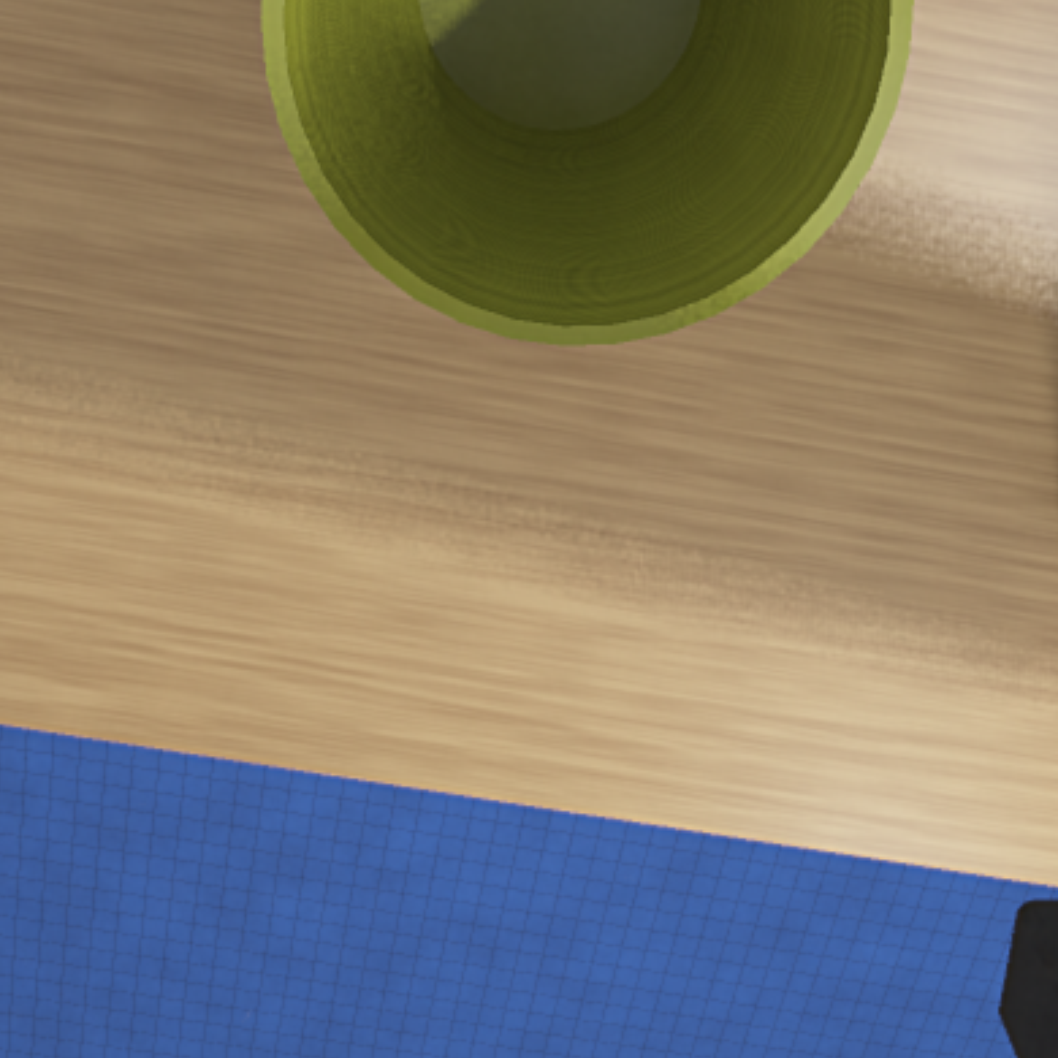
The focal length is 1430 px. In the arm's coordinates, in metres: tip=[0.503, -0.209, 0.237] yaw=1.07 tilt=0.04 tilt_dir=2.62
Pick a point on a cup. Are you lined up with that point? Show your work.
Cup: at (587, 58)
Where the gripper would land: (476, 338)
Offset right in the picture ≈ 0.023 m
Offset up in the picture ≈ 0.059 m
Picture right, in the arm's axes = (cos(yaw), sin(yaw)) = (cos(1.07), sin(1.07)) = (0.480, 0.877)
Picture up, in the arm's axes = (-sin(yaw), cos(yaw)) = (-0.877, 0.480)
Move = offset right × picture right + offset up × picture up = 0.023 × (0.480, 0.877) + 0.059 × (-0.877, 0.480) = (-0.041, 0.048) m
Goal = tip + move = (0.503, -0.209) + (-0.041, 0.048) = (0.462, -0.161) m
Length of the move = √((-0.041)² + 0.048²) = 0.063 m
Lined up (within 0.02 m)? 0.063 ≥ 0.02, so no
